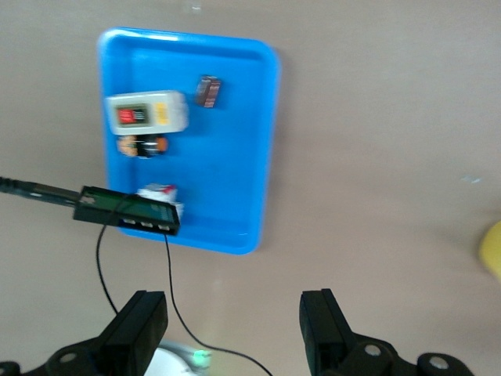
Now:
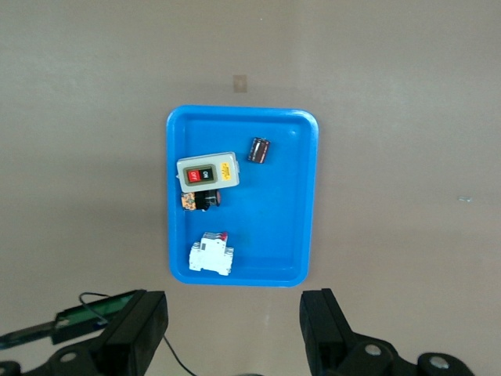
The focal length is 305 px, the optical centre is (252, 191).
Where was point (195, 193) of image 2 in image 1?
[135, 137]
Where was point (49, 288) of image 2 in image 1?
[1, 222]
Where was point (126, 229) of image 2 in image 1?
[69, 169]
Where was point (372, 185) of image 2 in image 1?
[348, 147]
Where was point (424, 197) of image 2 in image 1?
[415, 170]
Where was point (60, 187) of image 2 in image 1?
out of view
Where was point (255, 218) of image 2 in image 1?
[205, 173]
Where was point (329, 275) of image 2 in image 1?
[287, 247]
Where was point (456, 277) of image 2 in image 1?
[442, 271]
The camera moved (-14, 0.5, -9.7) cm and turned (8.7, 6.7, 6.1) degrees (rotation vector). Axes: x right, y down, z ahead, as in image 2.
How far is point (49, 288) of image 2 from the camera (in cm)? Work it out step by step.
In image 1: (1, 222)
Lens distortion: small
Without the rotation = (1, 222) rotated by (-8.7, -6.7, -6.1) degrees = (-69, 310)
Disparity in x = -69 - 49 = -118 px
Pixels from centre = -69 - 252 = -321 px
Depth = (focal length · move right - pixels from centre · move ahead) / disparity = (305 · (-14) - (-321) · (-9.7)) / (-118) = (-4270 - 3113.7) / (-118) = -7383.7 / (-118) = 62.6 cm
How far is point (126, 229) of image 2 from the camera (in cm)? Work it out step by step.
In image 1: (69, 169)
Lens distortion: small
Without the rotation = (69, 169) rotated by (-8.7, -6.7, -6.1) degrees = (16, 239)
Disparity in x = 16 - 126 = -110 px
Pixels from centre = 16 - 252 = -236 px
Depth = (focal length · move right - pixels from centre · move ahead) / disparity = (305 · (-14) - (-236) · (-9.7)) / (-110) = (-4270 - 2289.2) / (-110) = -6559.2 / (-110) = 59.6 cm
